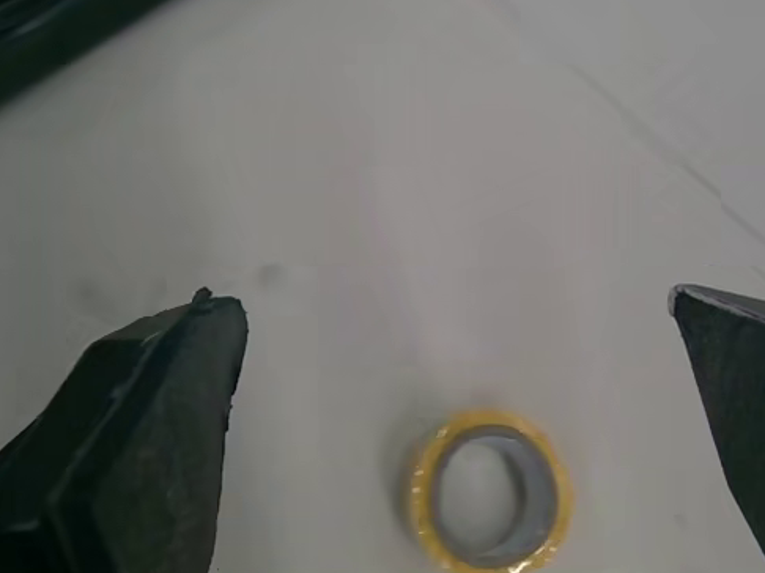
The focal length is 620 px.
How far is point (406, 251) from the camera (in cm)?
20.6
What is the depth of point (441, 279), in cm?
20.3
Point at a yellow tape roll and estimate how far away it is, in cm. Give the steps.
Location: (476, 422)
Edge pixels: (449, 420), (525, 572)
Size in the image = sqrt((525 - 449)^2 + (572 - 420)^2) = 170 px
Real size: about 4.8 cm
Depth = focal length * real size / size in the image = 620 * 4.8 / 170 = 17.5 cm
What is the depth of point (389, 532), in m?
0.17
